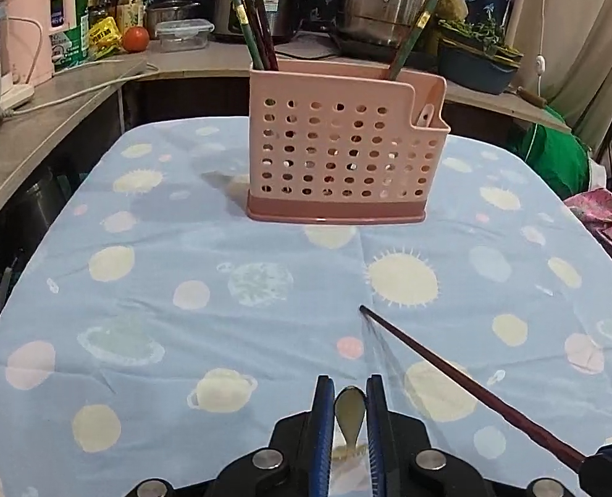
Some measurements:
Please tell me whether the surface at 280,154 or the surface at 166,430 is farther from the camera.
Answer: surface at 280,154
Seen from the camera, which is farther off, the surface at 112,52 or the surface at 392,253?
Answer: surface at 112,52
depth from camera for the surface at 549,363
I need it in m. Digits only.
Answer: 0.252
which is nearer, the surface at 101,410 or the surface at 96,27
Answer: surface at 101,410
Give me the direct distance from the surface at 549,363 to the surface at 96,27. I need it in m. Digits only.
Answer: 1.225
